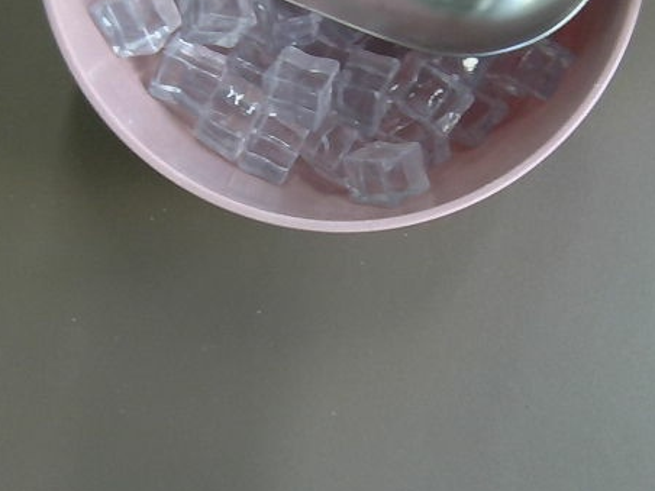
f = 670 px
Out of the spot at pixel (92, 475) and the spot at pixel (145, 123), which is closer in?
The spot at pixel (145, 123)

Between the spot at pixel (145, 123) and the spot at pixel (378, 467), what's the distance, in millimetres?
182 mm

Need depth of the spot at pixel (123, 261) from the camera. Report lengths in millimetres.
305 mm

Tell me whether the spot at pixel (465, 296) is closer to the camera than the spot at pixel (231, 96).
No

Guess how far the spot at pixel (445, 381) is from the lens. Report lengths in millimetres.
306 mm

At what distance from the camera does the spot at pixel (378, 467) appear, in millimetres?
305 mm

